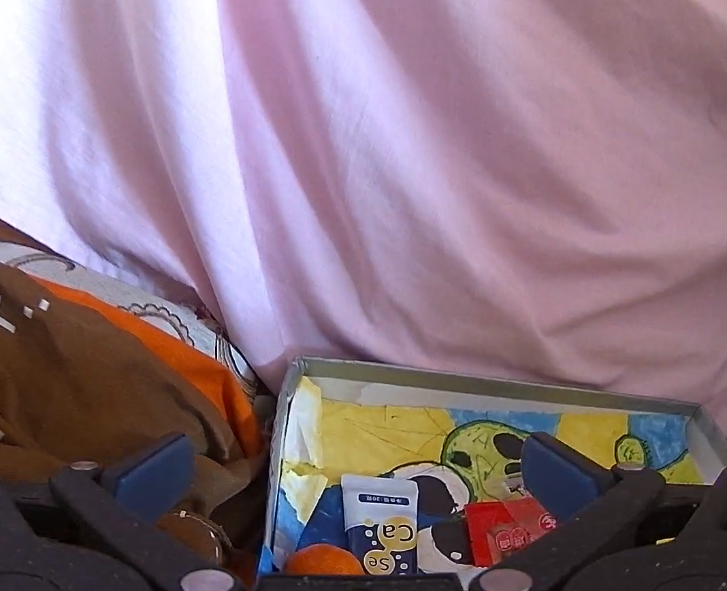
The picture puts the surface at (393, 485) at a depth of 11 inches.
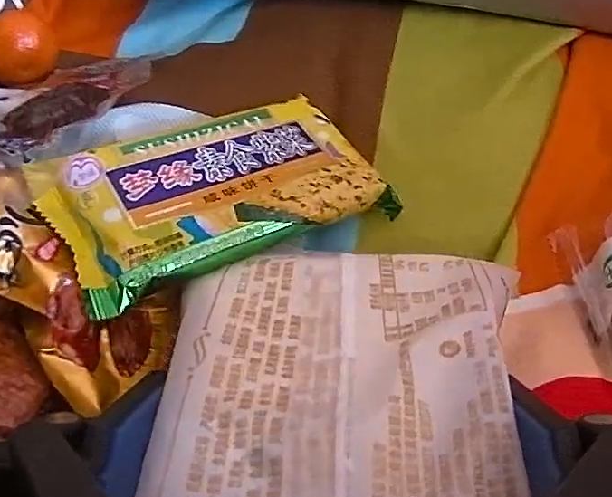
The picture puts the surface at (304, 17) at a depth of 11 inches.
